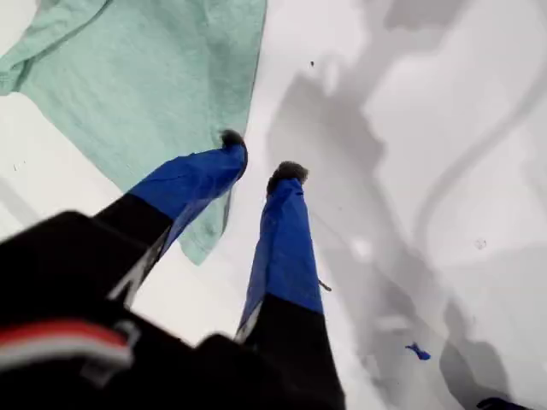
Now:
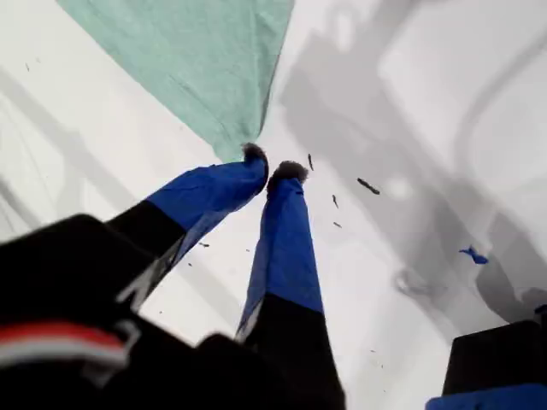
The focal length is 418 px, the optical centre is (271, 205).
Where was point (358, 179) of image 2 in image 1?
hidden
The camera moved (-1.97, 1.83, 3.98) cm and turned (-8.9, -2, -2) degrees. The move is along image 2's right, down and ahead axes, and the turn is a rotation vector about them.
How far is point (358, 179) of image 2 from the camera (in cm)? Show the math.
Same point in image 1: hidden, so can't triangulate
Depth ≈ 23.3 cm
